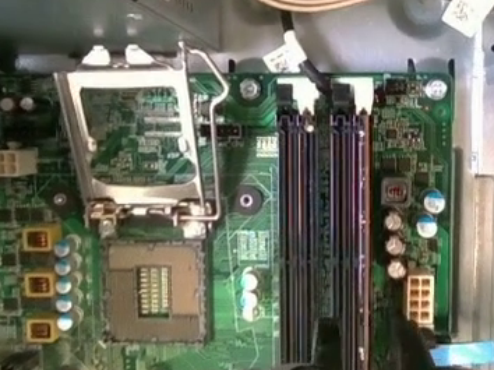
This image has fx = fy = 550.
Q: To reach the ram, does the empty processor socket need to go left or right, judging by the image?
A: Right.
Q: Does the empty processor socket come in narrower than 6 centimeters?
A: Yep.
